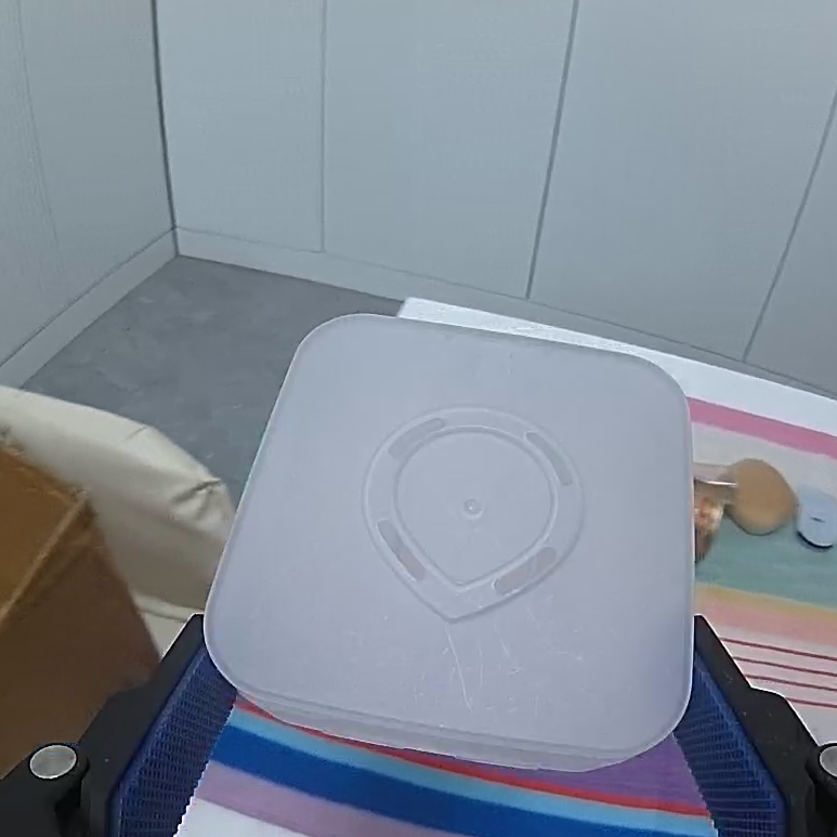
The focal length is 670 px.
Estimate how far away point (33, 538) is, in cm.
27.1
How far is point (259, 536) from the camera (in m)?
0.109
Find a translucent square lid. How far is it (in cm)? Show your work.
Position in the image: (456, 563)
Endpoints: (241, 504), (692, 581)
Apparent size = sqrt((692 - 241)^2 + (581 - 504)^2) = 458 px
Real size: about 8.0 cm
Distance = focal length * real size / apparent size = 670 * 8.0 / 458 = 11.7 cm
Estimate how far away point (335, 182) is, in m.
1.300
